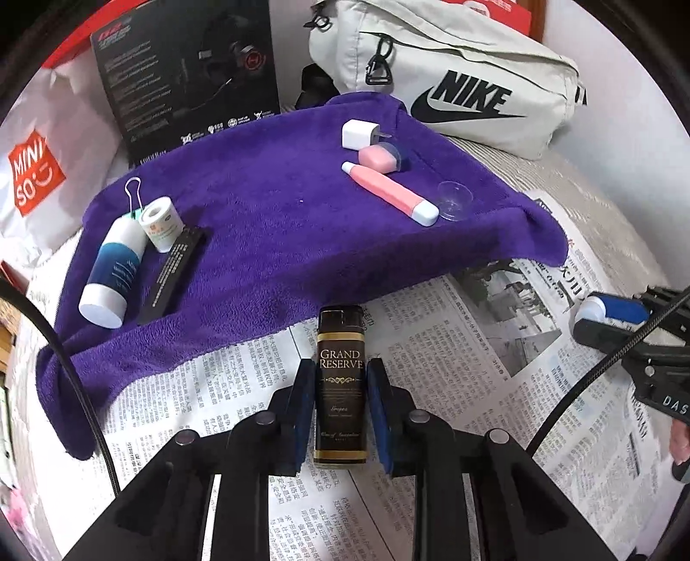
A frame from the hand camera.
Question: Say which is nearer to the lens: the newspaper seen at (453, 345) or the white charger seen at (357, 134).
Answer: The newspaper.

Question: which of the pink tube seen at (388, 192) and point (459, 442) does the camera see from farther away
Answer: The pink tube seen at (388, 192).

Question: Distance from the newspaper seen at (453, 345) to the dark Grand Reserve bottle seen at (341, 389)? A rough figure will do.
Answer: 6 centimeters.

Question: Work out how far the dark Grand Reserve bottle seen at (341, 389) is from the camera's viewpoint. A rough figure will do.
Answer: 11 centimeters.

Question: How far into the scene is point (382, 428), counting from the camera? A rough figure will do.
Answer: 8 centimeters.

